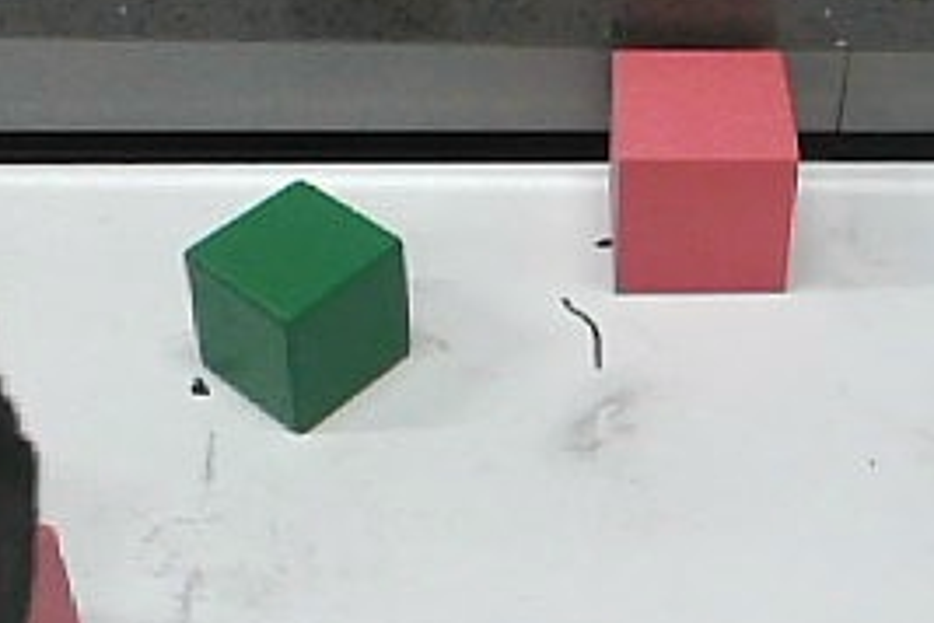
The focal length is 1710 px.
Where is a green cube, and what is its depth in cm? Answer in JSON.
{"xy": [295, 285], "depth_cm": 51.0}
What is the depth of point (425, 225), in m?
0.606
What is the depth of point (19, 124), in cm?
62.6
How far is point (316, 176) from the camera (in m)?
0.624
